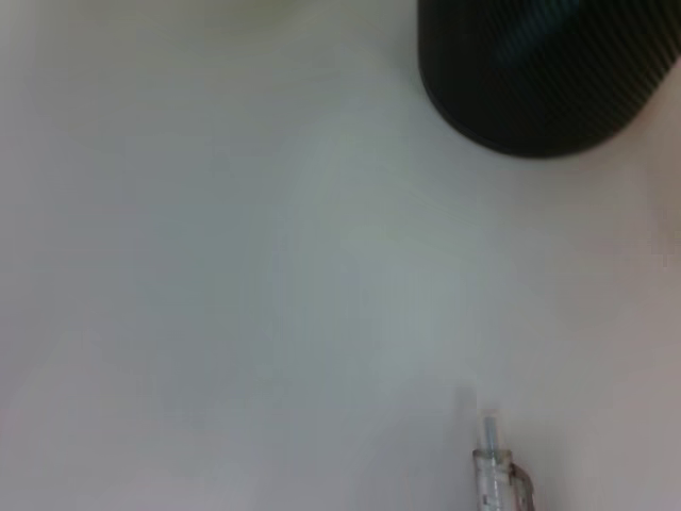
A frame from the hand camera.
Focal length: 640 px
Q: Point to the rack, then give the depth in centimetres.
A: I can't find the rack in this picture.
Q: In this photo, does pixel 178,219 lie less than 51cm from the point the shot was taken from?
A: Yes
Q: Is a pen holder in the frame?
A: Yes
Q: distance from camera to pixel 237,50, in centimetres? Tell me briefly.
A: 22.9cm.
